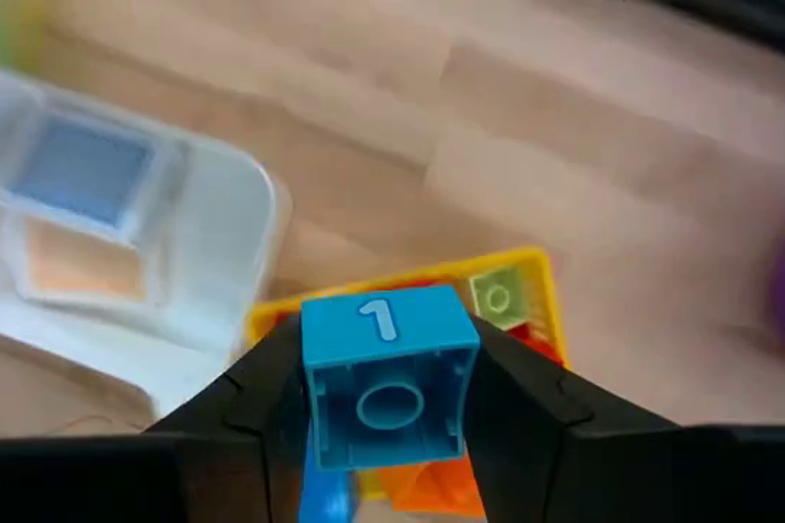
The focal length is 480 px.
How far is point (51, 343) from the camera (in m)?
0.259
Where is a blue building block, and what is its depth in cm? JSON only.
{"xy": [390, 340], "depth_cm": 8.5}
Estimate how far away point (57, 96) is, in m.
0.266
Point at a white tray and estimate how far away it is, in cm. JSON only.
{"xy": [166, 347], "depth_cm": 29.7}
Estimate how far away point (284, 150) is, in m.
0.286
